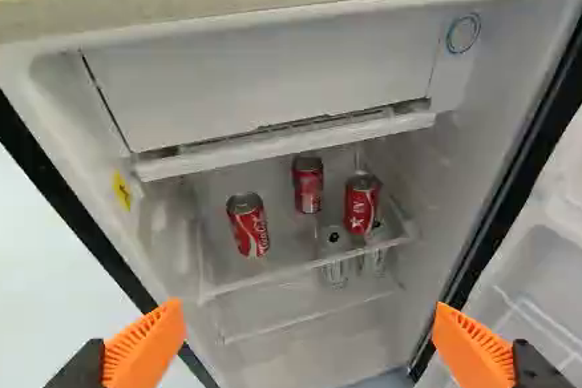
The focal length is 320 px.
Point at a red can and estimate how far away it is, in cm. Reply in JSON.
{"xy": [245, 207], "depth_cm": 48.9}
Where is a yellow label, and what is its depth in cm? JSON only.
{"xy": [124, 194], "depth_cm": 29.6}
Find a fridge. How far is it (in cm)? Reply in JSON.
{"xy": [526, 91], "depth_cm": 31.0}
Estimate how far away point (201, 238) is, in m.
0.607
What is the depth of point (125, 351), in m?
0.135
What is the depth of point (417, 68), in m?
0.345
